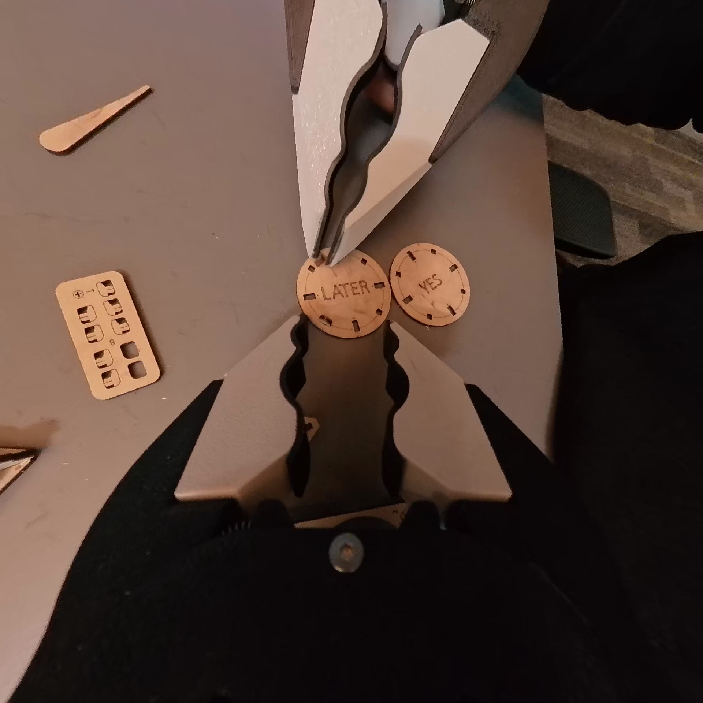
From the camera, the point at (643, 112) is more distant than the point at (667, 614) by 102mm.
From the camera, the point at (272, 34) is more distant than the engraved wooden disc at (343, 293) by 26mm.
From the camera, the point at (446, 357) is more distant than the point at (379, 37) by 65mm.
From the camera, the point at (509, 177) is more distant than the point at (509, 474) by 150mm.
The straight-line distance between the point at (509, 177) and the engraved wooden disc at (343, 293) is 165mm.
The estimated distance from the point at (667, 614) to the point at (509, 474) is 131mm.
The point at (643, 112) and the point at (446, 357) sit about 250mm from each other.
